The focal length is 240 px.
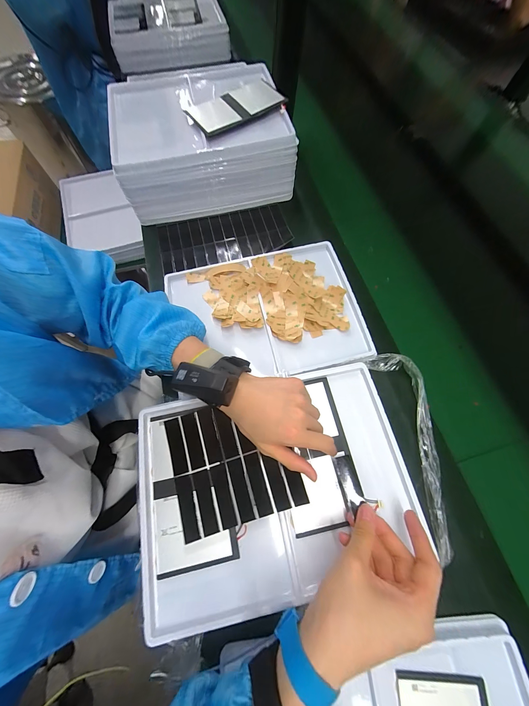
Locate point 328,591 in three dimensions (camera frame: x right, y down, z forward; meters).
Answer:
(0.055, 0.206, 0.206)

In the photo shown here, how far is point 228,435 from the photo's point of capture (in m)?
0.310

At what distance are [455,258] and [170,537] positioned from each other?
36.08 inches

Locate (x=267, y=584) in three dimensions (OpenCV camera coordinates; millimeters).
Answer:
(4, 254, 263)

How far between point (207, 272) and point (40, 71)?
1884 millimetres

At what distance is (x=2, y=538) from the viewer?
180mm

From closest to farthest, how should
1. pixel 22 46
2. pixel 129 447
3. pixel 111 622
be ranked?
pixel 129 447, pixel 111 622, pixel 22 46

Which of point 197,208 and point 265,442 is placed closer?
point 265,442

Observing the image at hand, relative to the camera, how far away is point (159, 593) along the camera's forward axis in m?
0.259

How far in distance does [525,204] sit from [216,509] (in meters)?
1.359

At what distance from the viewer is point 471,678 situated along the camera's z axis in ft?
0.849

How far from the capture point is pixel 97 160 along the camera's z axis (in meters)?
1.102

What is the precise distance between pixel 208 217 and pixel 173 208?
0.071m

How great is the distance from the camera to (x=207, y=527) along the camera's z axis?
0.278 meters

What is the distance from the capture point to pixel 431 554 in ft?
0.750

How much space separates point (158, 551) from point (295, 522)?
160mm

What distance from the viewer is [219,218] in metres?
0.517

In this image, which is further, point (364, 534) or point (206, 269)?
point (206, 269)

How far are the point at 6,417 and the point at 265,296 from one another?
33.8cm

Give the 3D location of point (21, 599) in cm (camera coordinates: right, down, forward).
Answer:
(-19.1, 19.3, 18.8)

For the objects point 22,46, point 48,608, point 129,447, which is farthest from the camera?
point 22,46

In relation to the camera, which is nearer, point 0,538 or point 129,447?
point 0,538

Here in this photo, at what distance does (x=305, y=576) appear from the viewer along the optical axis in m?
0.262
